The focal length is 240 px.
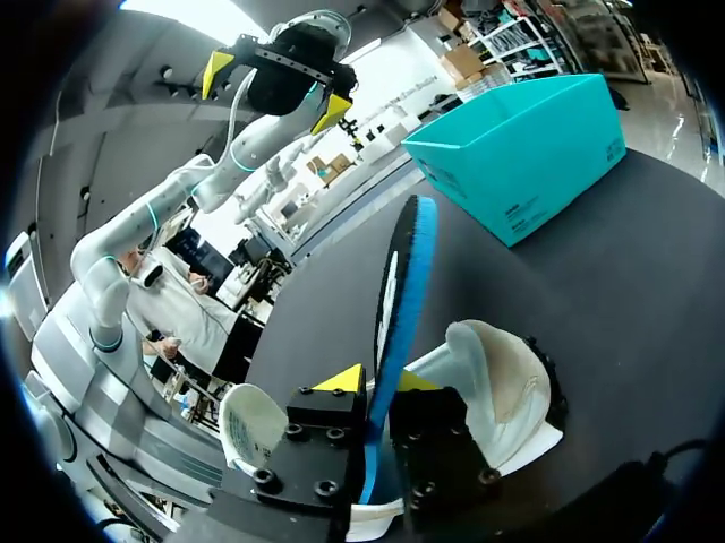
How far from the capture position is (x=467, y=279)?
0.281m

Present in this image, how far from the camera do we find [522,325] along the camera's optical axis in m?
0.191

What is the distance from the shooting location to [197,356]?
92.0cm

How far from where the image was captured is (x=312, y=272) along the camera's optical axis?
0.744 m

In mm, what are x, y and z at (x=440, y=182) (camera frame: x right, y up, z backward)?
(121, 188, -429)

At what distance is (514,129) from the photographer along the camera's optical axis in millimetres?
179

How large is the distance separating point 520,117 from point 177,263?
150.5 cm

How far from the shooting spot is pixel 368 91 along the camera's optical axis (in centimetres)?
334.8

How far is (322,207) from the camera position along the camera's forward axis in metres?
1.772

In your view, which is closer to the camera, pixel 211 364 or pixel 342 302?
pixel 342 302

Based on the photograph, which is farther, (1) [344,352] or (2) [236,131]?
(2) [236,131]

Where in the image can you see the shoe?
[504, 386]

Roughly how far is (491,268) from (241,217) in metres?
1.929

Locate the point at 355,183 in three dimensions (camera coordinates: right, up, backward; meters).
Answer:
(-0.157, 0.641, -1.515)

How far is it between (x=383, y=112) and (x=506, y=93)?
360.0 cm

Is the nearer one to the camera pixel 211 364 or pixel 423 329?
pixel 423 329

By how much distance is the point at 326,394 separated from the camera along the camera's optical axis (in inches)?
3.14

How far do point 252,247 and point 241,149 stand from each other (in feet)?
6.291
